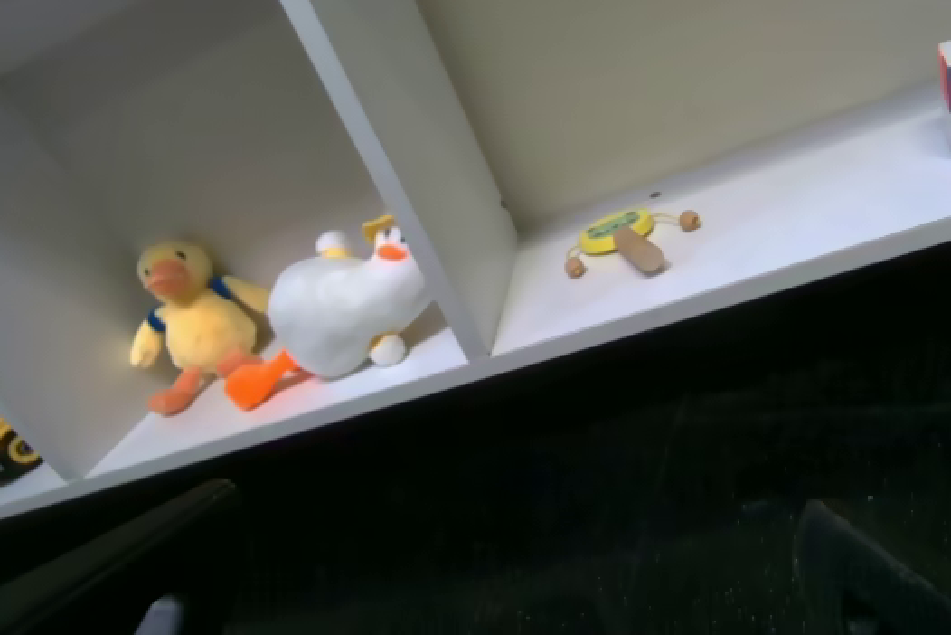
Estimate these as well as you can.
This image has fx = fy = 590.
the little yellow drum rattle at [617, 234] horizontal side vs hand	right
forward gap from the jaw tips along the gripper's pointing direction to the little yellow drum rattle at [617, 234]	0.281 m
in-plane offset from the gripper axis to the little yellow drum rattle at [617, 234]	right by 0.050 m / down by 0.059 m
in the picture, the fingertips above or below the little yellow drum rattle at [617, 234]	below
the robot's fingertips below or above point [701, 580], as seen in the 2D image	above
